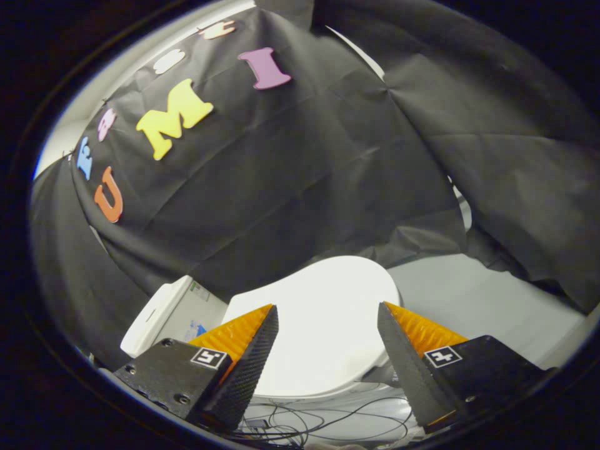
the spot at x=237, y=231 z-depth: 973 millimetres
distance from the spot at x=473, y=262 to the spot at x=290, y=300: 757 millimetres
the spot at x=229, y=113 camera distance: 712 millimetres
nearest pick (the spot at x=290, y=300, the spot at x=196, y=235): the spot at x=290, y=300
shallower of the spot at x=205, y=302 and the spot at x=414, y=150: the spot at x=205, y=302
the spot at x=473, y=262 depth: 590 millimetres
